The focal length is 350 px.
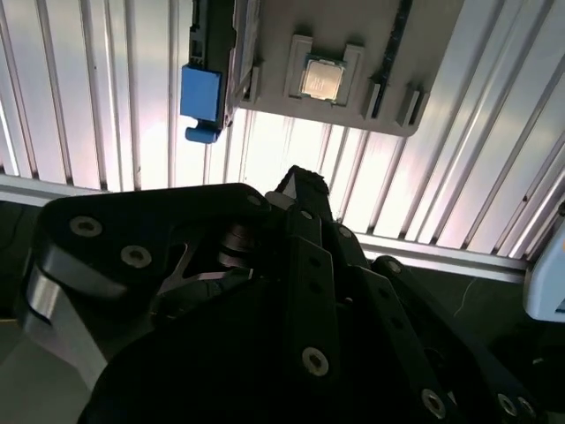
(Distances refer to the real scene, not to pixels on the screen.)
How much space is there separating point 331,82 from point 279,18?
71mm

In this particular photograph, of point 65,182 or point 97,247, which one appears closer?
point 97,247

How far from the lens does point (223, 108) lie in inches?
7.82

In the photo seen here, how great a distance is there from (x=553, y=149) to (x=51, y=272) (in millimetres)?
449

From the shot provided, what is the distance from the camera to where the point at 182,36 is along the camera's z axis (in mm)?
323

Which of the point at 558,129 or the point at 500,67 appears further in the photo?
the point at 558,129

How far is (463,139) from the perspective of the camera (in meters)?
0.362

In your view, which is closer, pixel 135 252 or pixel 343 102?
pixel 135 252

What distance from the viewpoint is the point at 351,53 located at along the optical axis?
12.18 inches

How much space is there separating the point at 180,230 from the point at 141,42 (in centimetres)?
30.6

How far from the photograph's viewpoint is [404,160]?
1.236 feet

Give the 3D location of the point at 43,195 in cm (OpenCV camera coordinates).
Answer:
(-28.5, -1.8, 41.6)

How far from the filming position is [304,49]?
0.309 m

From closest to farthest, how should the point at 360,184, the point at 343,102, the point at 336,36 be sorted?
1. the point at 336,36
2. the point at 343,102
3. the point at 360,184

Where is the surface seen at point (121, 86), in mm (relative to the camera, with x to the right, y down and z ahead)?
(-160, -125, 349)

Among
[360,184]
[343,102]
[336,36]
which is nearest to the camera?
[336,36]

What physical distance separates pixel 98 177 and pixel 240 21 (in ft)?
0.957

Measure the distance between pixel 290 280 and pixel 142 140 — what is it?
34.3 centimetres

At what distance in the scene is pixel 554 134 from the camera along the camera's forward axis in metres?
0.355

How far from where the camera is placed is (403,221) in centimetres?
41.7

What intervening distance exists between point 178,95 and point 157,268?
0.315 meters

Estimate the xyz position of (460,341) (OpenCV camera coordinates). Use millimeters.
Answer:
(49, 35, 94)

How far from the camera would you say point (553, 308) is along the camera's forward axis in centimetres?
43.2
